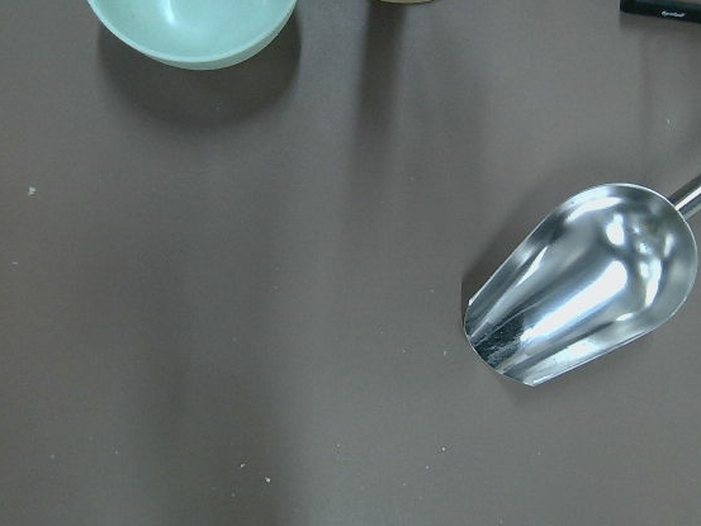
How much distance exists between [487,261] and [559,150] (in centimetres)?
9.2

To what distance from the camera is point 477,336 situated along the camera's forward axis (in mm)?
382

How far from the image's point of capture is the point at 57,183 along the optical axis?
38.9 cm

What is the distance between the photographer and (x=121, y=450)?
0.380 metres

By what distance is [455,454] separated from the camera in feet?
1.270

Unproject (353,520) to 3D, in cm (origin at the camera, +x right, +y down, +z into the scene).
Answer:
(0.2, 16.9, 38.2)

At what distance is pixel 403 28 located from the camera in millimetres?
403

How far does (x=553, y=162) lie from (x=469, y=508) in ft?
0.786

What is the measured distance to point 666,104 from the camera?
0.407m

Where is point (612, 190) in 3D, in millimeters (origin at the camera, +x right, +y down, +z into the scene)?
(162, -45, 362)

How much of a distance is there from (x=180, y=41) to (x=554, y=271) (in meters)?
0.282

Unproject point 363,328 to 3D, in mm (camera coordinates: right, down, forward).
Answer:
(8, 44, 390)

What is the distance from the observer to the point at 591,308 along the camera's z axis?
1.214 feet

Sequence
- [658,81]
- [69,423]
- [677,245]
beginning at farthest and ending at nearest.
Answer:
[658,81]
[69,423]
[677,245]

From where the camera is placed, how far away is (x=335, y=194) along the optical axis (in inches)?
15.54

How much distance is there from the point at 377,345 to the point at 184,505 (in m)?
0.162

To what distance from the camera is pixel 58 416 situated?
14.94 inches

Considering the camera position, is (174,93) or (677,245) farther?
(174,93)

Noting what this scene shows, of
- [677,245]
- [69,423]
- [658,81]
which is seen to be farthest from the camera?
[658,81]

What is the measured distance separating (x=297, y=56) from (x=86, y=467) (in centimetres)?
30.4

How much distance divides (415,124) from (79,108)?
0.737 feet

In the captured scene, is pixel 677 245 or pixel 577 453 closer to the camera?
pixel 677 245

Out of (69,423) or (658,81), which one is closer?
(69,423)
